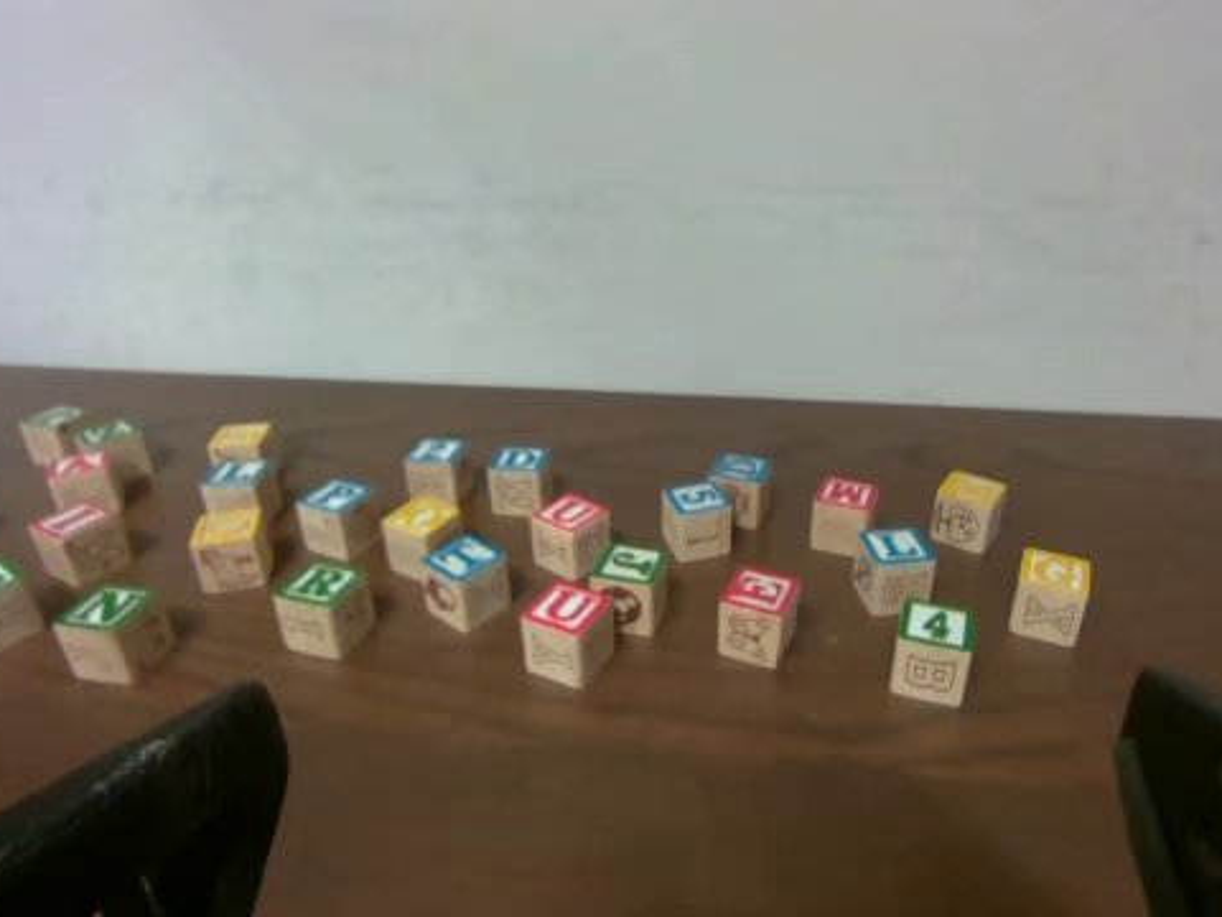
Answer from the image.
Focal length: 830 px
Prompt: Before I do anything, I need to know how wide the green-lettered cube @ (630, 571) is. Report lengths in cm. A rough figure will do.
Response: 3

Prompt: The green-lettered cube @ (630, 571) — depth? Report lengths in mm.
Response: 384

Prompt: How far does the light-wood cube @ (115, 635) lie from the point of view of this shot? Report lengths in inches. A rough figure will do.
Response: 14

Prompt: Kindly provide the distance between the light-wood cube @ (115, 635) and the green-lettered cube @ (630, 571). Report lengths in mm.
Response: 220

